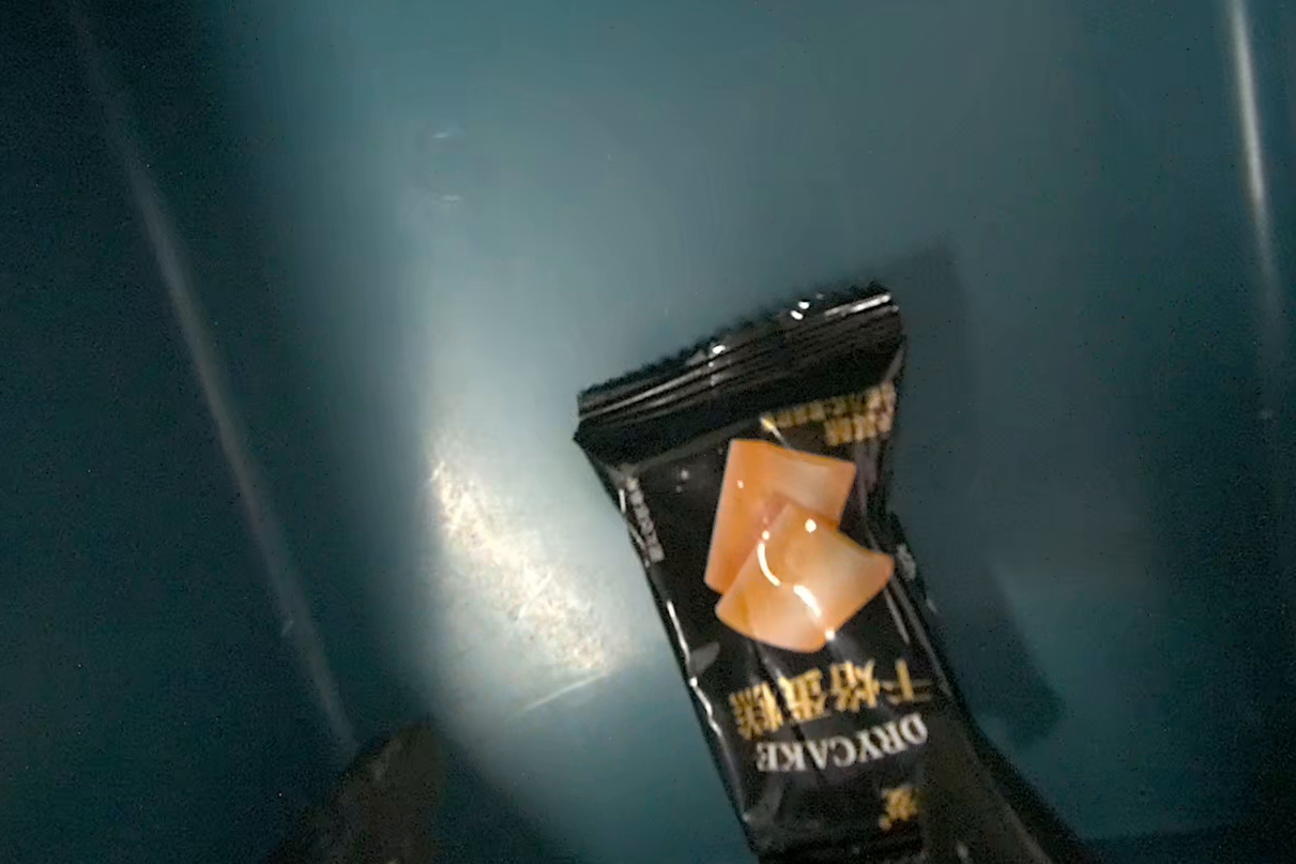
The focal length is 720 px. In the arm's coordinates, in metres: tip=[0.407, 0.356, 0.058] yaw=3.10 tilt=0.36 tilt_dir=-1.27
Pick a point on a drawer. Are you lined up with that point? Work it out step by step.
Drawer: pixel (548, 43)
Spot straight below the gripper: (707, 671)
Offset right in the picture ~ -0.030 m
Offset up in the picture ~ 0.095 m
Picture right, in the arm's axes = (cos(yaw), sin(yaw)) = (cos(3.10), sin(3.10)) = (-0.999, 0.042)
Picture up, in the arm's axes = (-sin(yaw), cos(yaw)) = (-0.042, -0.999)
Move = offset right * picture right + offset up * picture up = -0.030 * (-0.999, 0.042) + 0.095 * (-0.042, -0.999) = (0.026, -0.096) m
Goal = tip + move = (0.407, 0.356) + (0.026, -0.096) = (0.433, 0.260) m
Distance to move = sqrt(0.026**2 + (-0.096)**2) = 0.099 m
Lined up (within 0.02 m)? 0.099 >= 0.02, so no
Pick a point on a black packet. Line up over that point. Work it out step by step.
Black packet: pixel (789, 589)
Spot straight below the gripper: (707, 671)
Offset right in the picture ~ 0.012 m
Offset up in the picture ~ 0.015 m
Picture right, in the arm's axes = (cos(yaw), sin(yaw)) = (cos(3.10), sin(3.10)) = (-0.999, 0.042)
Picture up, in the arm's axes = (-sin(yaw), cos(yaw)) = (-0.042, -0.999)
Move = offset right * picture right + offset up * picture up = 0.012 * (-0.999, 0.042) + 0.015 * (-0.042, -0.999) = (-0.013, -0.014) m
Goal = tip + move = (0.407, 0.356) + (-0.013, -0.014) = (0.394, 0.342) m
Distance to move = sqrt((-0.013)**2 + (-0.014)**2) = 0.019 m
Lined up already (within 0.02 m)? 0.019 < 0.02, so yes
